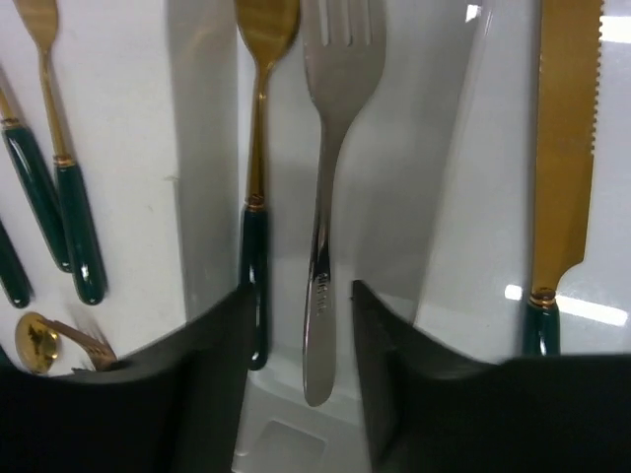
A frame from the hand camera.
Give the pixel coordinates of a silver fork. <330, 148>
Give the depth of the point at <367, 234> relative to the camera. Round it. 0.14 m
